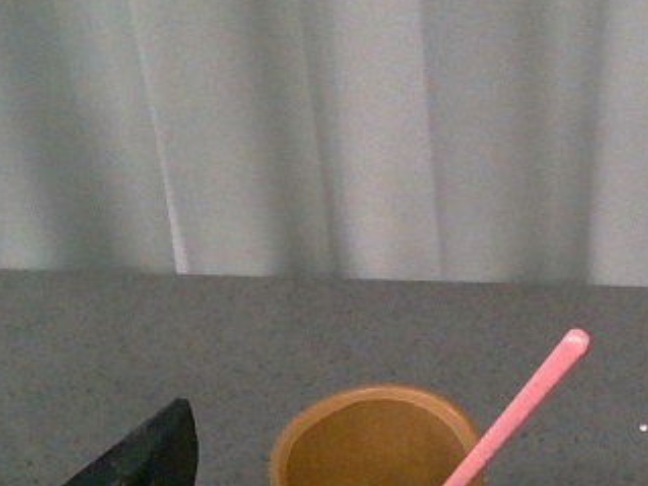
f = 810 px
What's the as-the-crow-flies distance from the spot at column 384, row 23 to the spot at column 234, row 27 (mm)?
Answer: 107mm
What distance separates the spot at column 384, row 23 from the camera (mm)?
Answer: 546mm
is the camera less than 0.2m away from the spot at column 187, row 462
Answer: yes
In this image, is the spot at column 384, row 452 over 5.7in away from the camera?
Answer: yes
